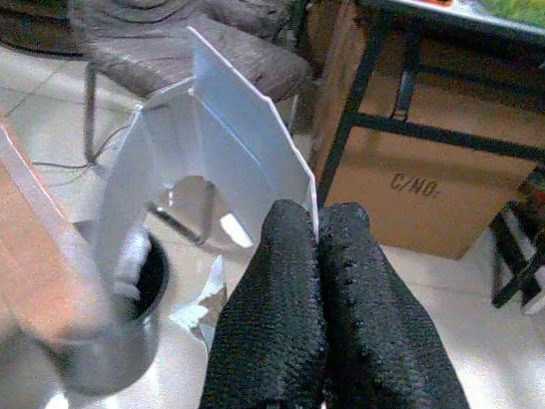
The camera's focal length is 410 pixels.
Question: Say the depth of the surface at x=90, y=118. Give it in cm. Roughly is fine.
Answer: About 109 cm.

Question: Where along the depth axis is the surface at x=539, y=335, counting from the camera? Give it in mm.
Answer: Close to 1054 mm.

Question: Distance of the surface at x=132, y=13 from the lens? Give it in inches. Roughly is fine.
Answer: 38 in.

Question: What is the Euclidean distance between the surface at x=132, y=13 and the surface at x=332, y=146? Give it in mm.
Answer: The distance is about 603 mm.

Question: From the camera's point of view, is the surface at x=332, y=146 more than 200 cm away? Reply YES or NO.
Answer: NO.

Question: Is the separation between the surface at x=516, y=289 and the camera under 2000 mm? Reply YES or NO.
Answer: YES.

